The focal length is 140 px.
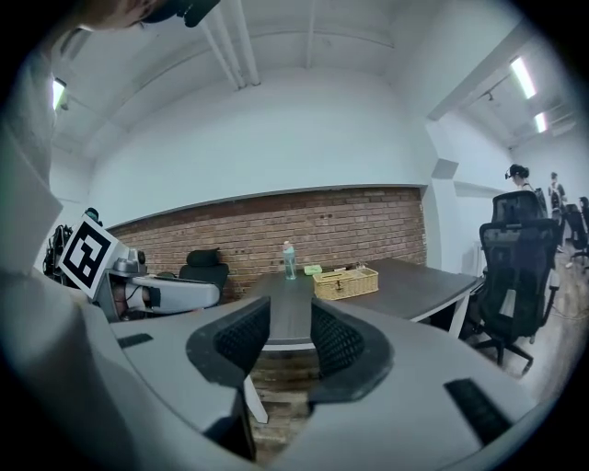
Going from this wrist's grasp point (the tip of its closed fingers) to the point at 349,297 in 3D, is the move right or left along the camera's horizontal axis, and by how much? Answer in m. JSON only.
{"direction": "right", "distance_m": 0.265}

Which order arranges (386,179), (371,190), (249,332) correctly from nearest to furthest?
(249,332), (386,179), (371,190)

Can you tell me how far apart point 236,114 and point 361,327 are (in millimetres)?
1690

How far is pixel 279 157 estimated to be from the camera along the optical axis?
1068 millimetres

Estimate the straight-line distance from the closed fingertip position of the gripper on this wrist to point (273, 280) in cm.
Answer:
94.5

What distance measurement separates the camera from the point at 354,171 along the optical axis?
3.480 ft

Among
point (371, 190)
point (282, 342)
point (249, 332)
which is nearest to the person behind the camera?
point (249, 332)

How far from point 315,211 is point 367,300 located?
2.718 feet

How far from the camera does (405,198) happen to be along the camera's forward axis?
1179 millimetres

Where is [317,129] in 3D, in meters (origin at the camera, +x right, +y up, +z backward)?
(0.219, 0.918, -1.073)

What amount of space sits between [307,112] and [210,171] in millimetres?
1058

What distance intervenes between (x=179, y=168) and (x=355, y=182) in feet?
5.406

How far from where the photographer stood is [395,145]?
3.489 feet

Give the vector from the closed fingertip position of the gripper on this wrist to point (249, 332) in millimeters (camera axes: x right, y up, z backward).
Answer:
(-23, -17, 26)

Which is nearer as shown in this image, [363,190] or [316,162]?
[316,162]

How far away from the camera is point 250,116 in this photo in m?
1.077

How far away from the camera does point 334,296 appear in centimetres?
58.7

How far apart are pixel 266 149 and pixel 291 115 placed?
44.1 cm

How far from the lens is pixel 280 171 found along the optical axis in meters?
1.066

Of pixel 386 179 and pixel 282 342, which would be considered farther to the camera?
pixel 386 179

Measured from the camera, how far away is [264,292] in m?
0.754

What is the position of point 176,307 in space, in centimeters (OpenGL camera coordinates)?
(-12.6, -8.2, -11.1)

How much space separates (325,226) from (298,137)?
32.20 inches

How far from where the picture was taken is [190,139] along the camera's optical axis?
107.7cm

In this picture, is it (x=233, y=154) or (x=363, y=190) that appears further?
(x=363, y=190)

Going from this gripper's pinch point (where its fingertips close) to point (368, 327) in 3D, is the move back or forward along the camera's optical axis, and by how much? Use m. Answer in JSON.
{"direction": "back", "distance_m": 0.046}

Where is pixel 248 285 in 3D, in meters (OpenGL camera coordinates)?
(-0.406, -0.495, -1.183)
